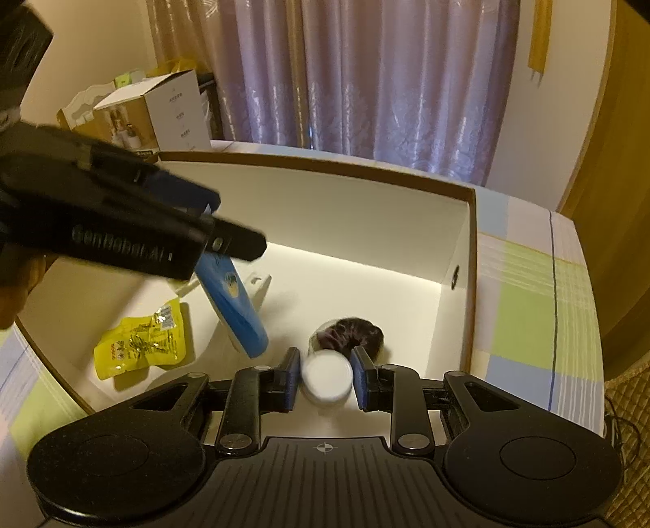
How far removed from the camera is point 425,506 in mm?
38

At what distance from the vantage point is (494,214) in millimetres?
375

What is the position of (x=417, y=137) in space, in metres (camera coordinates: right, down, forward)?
(0.411, -0.640, 1.202)

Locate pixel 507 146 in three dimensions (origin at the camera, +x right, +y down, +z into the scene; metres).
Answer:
(0.612, -0.452, 0.811)

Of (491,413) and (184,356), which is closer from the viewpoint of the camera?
(491,413)

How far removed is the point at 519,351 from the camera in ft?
0.801

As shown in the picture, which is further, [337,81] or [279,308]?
[337,81]

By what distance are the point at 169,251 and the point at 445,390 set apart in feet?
0.327

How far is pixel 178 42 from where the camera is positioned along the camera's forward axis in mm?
1172

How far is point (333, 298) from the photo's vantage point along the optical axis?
295 millimetres

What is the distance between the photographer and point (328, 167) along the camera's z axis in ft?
0.800

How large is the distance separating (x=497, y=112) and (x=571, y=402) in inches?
45.65

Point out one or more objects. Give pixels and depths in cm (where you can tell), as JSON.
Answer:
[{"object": "yellow snack packet", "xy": [140, 341], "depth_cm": 24.9}, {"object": "white bottle", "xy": [327, 379], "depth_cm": 12.3}, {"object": "white box", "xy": [325, 166], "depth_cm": 24.4}, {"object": "checked tablecloth", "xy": [528, 305], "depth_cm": 27.6}, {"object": "tube", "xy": [235, 308]}, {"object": "cardboard carton", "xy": [162, 109], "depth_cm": 34.3}]

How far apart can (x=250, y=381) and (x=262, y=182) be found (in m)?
0.234

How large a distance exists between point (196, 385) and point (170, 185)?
140 mm

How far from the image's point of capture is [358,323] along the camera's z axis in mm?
236

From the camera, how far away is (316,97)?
3.928 feet

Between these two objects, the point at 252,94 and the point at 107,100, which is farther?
the point at 252,94
